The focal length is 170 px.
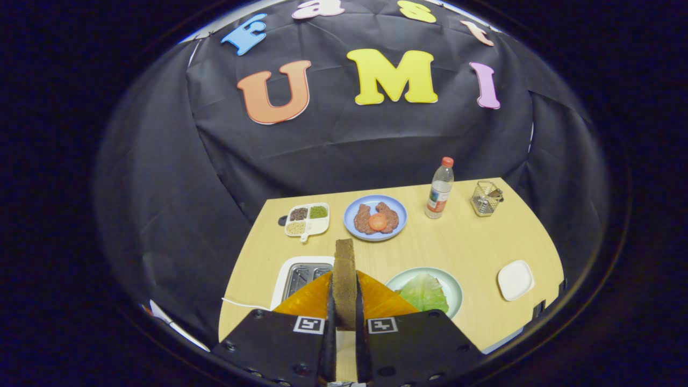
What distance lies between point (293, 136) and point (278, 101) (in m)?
0.19

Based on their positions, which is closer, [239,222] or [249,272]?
[249,272]

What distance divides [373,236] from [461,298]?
0.33 meters

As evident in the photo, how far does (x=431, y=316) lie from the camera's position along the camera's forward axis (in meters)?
0.06

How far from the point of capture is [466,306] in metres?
0.25

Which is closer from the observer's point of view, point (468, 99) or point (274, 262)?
point (274, 262)

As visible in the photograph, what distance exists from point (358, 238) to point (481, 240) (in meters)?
0.41

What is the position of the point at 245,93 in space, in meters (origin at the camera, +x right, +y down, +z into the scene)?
(-0.438, -0.507, 0.496)

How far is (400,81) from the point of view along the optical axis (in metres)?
0.52

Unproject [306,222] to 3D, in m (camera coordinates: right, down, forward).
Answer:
(-0.143, 0.098, 0.564)

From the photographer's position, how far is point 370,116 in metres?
0.63

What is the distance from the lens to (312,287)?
0.11 meters

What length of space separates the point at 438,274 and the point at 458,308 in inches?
4.80

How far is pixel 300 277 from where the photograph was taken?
0.27 m

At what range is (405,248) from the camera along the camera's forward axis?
0.46 m

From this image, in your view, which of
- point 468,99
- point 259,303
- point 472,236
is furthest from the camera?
point 468,99

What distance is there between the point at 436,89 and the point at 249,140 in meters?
0.86

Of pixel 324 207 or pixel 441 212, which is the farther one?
pixel 324 207

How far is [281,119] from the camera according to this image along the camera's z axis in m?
0.60

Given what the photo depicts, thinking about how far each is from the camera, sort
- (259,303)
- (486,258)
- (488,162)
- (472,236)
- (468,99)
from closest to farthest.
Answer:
1. (259,303)
2. (486,258)
3. (472,236)
4. (468,99)
5. (488,162)

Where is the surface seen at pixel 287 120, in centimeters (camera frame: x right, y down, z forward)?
(-25.2, -36.1, 61.3)

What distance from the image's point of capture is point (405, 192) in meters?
0.68

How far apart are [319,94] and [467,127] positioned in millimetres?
700
